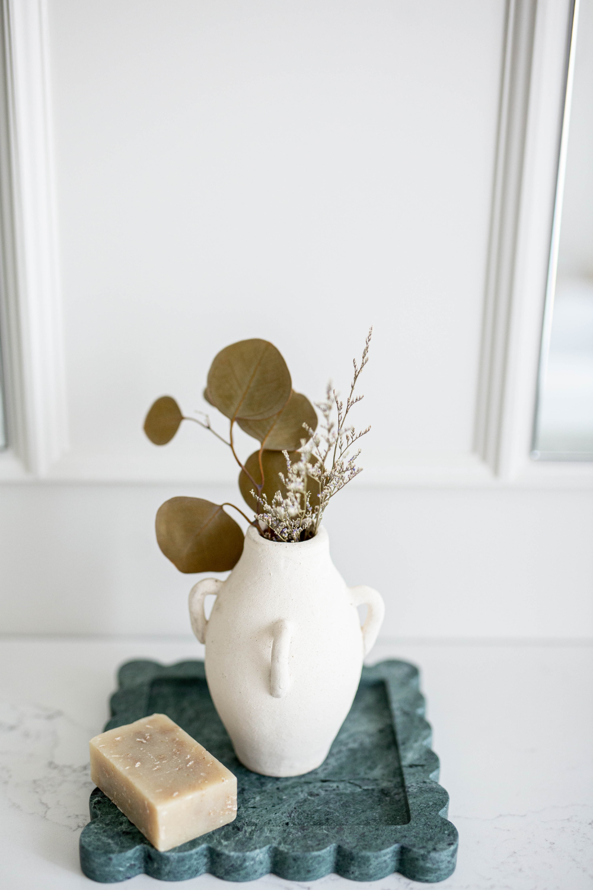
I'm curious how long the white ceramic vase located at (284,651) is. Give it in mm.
145 millimeters
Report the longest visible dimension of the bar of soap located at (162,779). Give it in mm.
94 millimeters
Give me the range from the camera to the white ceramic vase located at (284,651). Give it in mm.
660 millimeters
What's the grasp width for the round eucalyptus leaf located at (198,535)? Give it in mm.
60 millimeters
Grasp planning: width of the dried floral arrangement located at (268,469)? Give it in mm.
128 millimeters
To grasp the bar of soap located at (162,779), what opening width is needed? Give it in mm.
62 millimeters
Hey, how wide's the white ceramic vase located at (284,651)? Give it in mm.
100 millimeters
